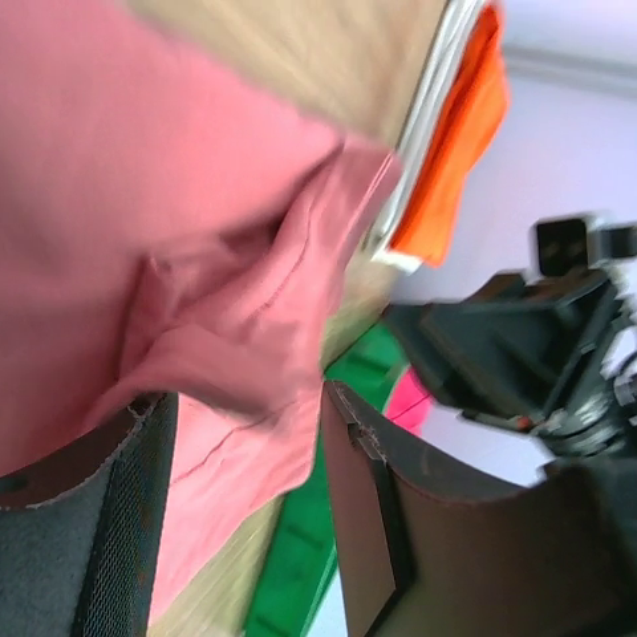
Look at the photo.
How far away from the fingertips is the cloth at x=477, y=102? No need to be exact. 37 cm
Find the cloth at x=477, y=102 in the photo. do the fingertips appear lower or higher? lower
